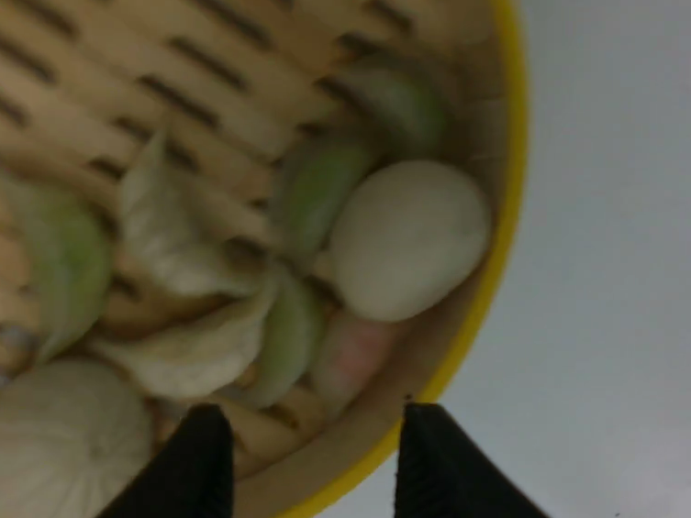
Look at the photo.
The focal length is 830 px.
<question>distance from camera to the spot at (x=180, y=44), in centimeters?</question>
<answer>24.8 centimeters or so.</answer>
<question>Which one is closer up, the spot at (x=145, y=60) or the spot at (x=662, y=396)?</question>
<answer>That's the spot at (x=145, y=60).</answer>
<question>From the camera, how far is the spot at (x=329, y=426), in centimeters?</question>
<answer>I'd say 27.2 centimeters.</answer>
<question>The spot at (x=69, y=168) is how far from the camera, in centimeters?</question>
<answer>I'd say 24.1 centimeters.</answer>
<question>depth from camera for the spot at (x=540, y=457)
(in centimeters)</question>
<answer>About 32.7 centimeters.</answer>
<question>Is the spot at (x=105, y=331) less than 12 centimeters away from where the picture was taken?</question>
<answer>no</answer>
